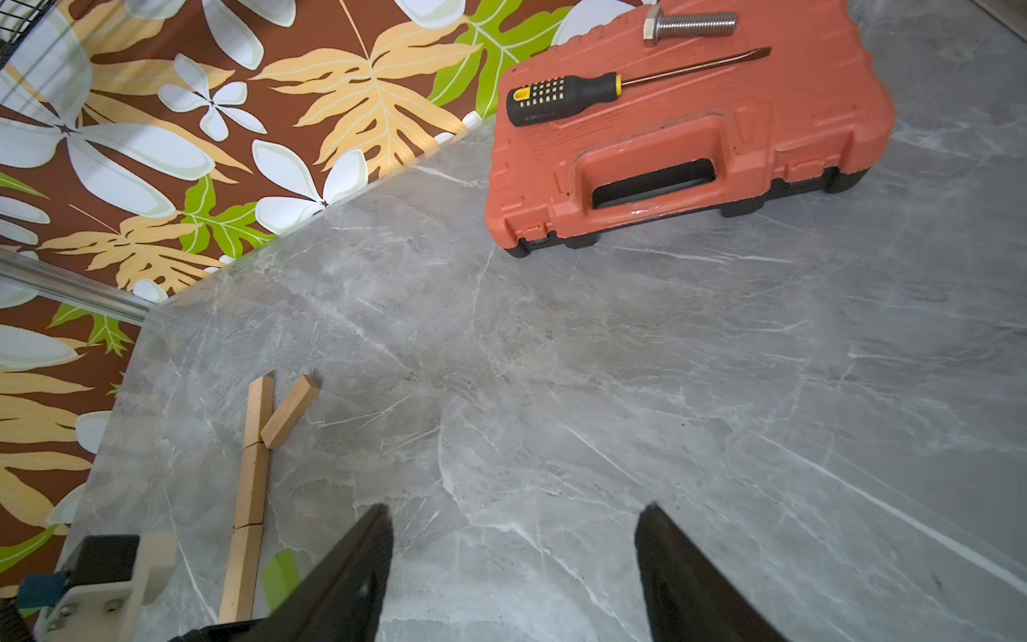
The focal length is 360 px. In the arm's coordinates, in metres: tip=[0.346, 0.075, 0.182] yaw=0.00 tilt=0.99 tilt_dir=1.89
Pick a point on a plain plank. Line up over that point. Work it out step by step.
Plain plank: at (305, 391)
Spot straight below the gripper: (628, 516)
Error right in the picture ~ -0.323 m
Error up in the picture ~ 0.109 m
Picture right, in the arm's axes = (cos(yaw), sin(yaw)) = (cos(0.00), sin(0.00)) = (1.000, 0.000)
Picture up, in the arm's axes = (-sin(yaw), cos(yaw)) = (0.000, 1.000)
Move = error right * picture right + error up * picture up = -0.323 * (1.000, 0.000) + 0.109 * (0.000, 1.000) = (-0.323, 0.109) m
Target = tip + move = (0.346, 0.075) + (-0.323, 0.109) = (0.023, 0.184) m
Length of the move = sqrt((-0.323)**2 + 0.109**2) = 0.341 m
Lined up before moving (within 0.02 m)? 0.341 >= 0.02, so no
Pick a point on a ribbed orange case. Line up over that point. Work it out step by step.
Ribbed orange case: at (789, 119)
Spot straight below the gripper: (628, 516)
Error right in the picture ~ 0.137 m
Error up in the picture ~ 0.208 m
Picture right, in the arm's axes = (cos(yaw), sin(yaw)) = (cos(0.00), sin(0.00)) = (1.000, 0.000)
Picture up, in the arm's axes = (-sin(yaw), cos(yaw)) = (0.000, 1.000)
Move = error right * picture right + error up * picture up = 0.137 * (1.000, 0.000) + 0.208 * (0.000, 1.000) = (0.137, 0.208) m
Target = tip + move = (0.346, 0.075) + (0.137, 0.208) = (0.483, 0.283) m
Length of the move = sqrt(0.137**2 + 0.208**2) = 0.249 m
Lined up before moving (within 0.02 m)? 0.249 >= 0.02, so no
